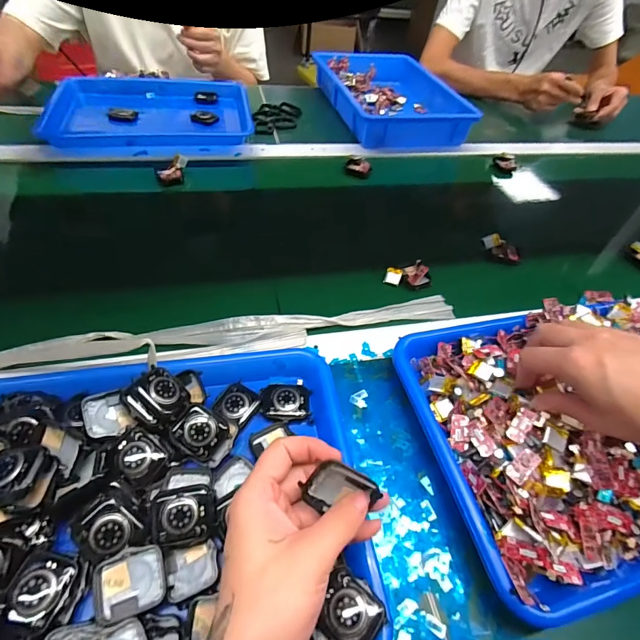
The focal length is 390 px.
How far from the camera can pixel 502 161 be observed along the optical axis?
72.0cm

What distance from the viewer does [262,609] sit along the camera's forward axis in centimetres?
19.0

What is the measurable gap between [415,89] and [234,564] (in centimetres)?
99.2

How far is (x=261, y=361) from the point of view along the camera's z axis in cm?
37.8

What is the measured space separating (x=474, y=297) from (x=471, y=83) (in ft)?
2.369

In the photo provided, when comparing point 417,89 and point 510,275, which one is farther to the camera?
point 510,275

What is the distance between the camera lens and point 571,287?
1.187 m

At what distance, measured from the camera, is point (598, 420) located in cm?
29.7

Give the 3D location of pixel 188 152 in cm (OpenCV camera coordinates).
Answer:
(-22.1, -28.3, 65.4)

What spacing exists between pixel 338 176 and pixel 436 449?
50.9 centimetres

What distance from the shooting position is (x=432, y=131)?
720 mm

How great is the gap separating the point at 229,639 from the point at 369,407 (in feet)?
0.745

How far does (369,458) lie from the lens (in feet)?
1.143

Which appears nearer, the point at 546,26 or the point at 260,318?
the point at 260,318

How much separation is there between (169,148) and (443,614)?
704 mm

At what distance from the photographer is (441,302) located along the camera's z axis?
0.489m

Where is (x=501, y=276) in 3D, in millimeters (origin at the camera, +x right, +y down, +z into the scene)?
(630, -152, 1346)

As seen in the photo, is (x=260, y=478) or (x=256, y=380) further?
(x=256, y=380)

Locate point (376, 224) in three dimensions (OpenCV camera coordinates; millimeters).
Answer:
(195, -330, 1331)

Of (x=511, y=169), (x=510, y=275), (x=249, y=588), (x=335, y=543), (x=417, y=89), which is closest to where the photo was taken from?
(x=249, y=588)

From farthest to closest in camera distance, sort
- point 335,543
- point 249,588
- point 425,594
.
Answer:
1. point 425,594
2. point 335,543
3. point 249,588

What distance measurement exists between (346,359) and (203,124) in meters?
0.531

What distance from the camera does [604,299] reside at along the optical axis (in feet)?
1.530
